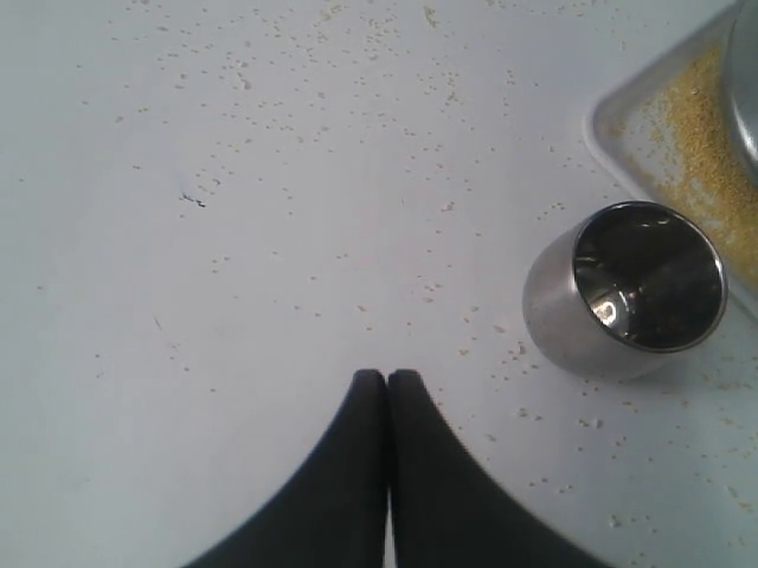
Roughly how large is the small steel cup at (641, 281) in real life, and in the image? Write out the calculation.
Actual span ≈ 9.3 cm
Endpoints: (536, 342), (709, 242)
Apparent span = √((709 − 536)² + (342 − 242)²) = 200 px
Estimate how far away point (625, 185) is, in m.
0.352
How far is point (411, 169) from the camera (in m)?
0.352
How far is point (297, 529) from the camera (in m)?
0.066
